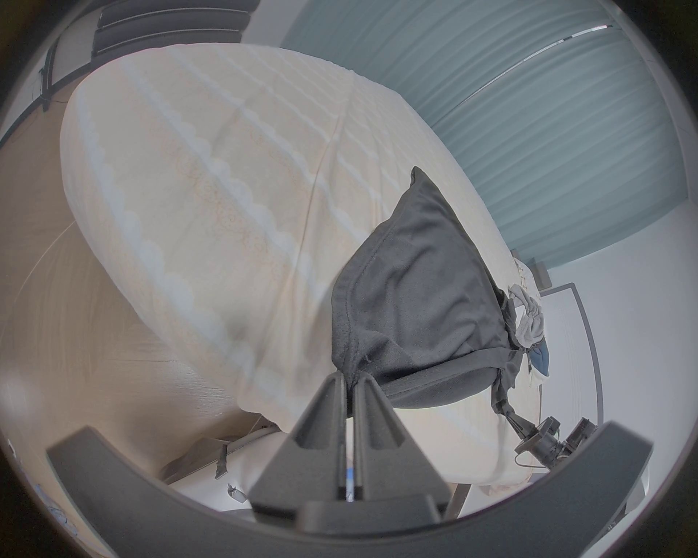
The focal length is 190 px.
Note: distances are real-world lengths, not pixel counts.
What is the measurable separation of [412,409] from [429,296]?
0.422 feet

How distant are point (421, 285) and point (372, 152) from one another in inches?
8.62

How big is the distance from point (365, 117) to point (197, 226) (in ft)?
1.281

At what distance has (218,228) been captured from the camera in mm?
106

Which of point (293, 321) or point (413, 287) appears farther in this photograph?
point (413, 287)

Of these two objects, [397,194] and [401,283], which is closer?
[401,283]

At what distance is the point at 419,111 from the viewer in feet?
3.535

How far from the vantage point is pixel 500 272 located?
1.977 feet

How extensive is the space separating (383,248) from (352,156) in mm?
139

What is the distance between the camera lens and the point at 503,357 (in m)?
0.309

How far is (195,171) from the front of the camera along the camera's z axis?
102mm

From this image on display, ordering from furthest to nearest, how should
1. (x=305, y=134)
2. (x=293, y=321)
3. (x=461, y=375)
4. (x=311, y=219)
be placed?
1. (x=461, y=375)
2. (x=305, y=134)
3. (x=311, y=219)
4. (x=293, y=321)

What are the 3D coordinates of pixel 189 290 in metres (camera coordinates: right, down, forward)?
(-0.093, 0.007, 0.090)

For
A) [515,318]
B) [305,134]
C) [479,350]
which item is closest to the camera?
[305,134]

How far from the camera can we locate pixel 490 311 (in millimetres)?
346

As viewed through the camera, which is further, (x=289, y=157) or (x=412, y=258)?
(x=412, y=258)

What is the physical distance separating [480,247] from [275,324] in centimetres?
59.4

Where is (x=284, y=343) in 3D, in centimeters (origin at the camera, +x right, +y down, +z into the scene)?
(-4.1, 4.1, 11.3)

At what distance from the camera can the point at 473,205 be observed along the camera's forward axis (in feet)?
2.222

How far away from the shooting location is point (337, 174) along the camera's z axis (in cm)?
19.4

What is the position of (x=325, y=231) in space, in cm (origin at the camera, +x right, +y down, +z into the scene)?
(-1.9, -4.0, 15.9)

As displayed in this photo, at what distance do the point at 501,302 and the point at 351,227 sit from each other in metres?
0.496

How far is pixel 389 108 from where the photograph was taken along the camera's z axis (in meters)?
0.496
